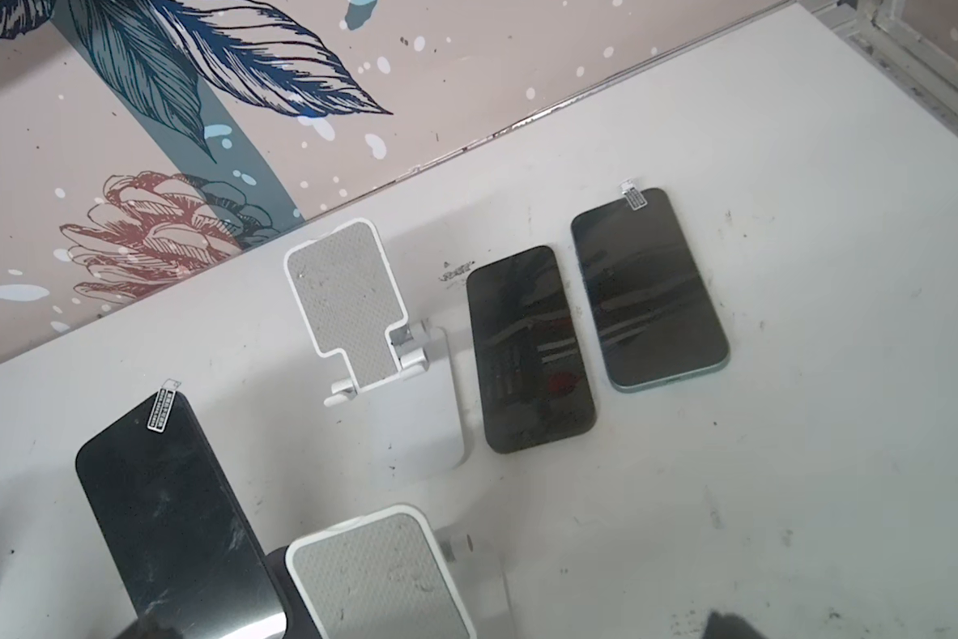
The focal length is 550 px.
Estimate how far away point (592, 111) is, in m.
0.494
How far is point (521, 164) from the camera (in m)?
0.495
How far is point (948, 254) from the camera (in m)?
0.306
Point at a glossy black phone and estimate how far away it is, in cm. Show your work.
Position in the image: (655, 317)
Edges: (590, 305), (699, 274)
Size in pixels = sqrt((699 - 590)^2 + (305 - 274)^2) = 113 px
Actual size: about 7.0 cm
Depth = focal length * actual size / size in pixels = 550 * 7.0 / 113 = 34.1 cm
